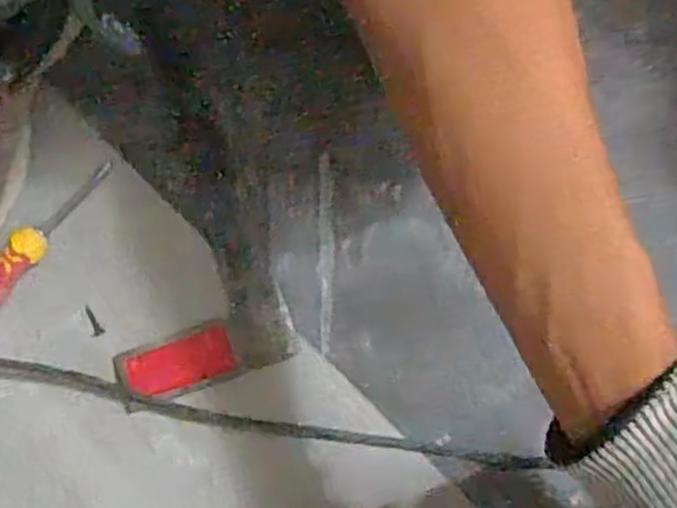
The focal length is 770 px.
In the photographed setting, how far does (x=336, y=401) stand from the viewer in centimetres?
54.9

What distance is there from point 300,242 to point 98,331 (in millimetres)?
161

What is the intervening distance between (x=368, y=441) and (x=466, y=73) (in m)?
0.33

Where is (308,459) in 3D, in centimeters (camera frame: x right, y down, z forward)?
(-2.1, 14.6, 54.6)

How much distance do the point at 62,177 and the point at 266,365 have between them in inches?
8.30

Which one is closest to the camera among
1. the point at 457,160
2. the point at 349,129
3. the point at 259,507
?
the point at 457,160

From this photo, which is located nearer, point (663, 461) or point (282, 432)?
point (663, 461)

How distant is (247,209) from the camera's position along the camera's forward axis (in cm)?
58.3

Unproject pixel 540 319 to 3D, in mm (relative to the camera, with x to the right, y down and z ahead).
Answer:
(73, 24, 280)

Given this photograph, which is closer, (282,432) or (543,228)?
(543,228)

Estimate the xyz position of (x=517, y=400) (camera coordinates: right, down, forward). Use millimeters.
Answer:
(128, 104, 553)

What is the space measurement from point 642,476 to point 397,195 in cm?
36.1

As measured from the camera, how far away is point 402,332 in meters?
0.57

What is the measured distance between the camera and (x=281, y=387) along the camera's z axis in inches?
21.47

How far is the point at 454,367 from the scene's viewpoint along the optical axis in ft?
1.85

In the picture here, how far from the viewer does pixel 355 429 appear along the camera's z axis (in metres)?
0.55

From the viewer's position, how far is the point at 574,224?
27.6 centimetres

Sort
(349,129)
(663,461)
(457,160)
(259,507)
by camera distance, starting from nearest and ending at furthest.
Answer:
(663,461) < (457,160) < (259,507) < (349,129)

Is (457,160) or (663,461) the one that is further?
(457,160)

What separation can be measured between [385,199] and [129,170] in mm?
197

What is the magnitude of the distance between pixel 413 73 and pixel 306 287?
292 mm

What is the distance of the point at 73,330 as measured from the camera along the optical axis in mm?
551

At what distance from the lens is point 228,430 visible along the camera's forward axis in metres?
0.55
